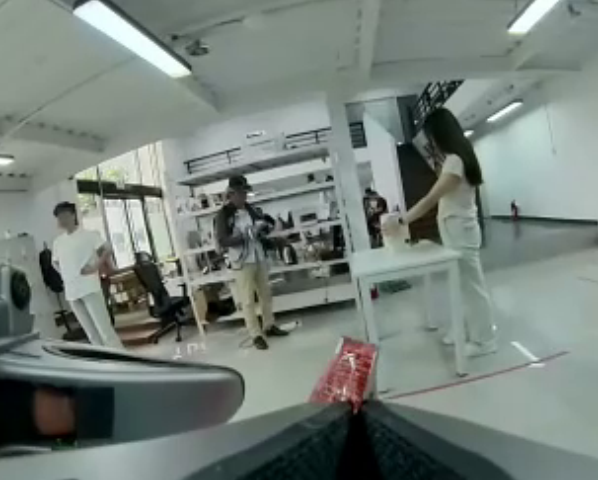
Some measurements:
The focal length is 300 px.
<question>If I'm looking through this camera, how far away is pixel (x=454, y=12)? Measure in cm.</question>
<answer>That's 216.9 cm.</answer>
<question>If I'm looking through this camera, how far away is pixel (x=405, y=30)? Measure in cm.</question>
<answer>That's 252.8 cm.</answer>
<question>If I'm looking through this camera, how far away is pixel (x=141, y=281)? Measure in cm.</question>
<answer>That's 347.9 cm.</answer>
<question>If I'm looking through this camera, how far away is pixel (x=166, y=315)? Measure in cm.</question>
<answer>That's 348.1 cm.</answer>
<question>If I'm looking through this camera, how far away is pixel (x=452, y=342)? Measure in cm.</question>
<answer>That's 181.5 cm.</answer>
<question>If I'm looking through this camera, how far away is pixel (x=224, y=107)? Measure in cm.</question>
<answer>That's 362.7 cm.</answer>
